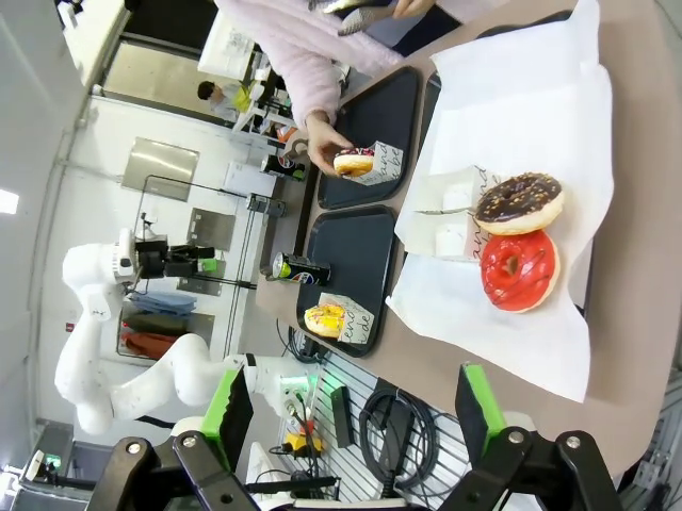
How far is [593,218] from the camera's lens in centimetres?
29.5

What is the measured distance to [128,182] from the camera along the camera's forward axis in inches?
132.81

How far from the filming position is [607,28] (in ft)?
0.993

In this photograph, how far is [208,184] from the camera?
3632 mm

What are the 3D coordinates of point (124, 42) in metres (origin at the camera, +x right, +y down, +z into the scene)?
(-2.244, -2.399, 3.210)

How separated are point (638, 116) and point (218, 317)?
3669 millimetres

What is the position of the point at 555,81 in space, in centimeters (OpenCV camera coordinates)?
(24.5, -20.7, 34.9)

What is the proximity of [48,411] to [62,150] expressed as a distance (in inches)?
105.34

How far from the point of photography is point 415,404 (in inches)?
25.68

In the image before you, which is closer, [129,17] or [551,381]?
[551,381]

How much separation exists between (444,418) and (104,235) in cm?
367.5

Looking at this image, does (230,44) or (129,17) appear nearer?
(230,44)

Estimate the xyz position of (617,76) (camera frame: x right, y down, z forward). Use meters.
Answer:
(0.303, -0.206, 0.301)

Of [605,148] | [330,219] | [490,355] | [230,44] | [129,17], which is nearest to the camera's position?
[605,148]

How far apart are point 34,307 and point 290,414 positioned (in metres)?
3.420

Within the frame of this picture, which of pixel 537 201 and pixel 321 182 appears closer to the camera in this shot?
pixel 537 201

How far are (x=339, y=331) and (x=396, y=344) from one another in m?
0.099

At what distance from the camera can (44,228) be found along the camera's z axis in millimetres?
2956

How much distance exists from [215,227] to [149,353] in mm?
1397

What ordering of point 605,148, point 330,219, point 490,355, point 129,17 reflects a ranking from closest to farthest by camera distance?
point 605,148
point 490,355
point 330,219
point 129,17

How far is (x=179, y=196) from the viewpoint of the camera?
354.7cm

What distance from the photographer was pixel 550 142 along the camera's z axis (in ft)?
1.153

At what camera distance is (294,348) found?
40.43 inches
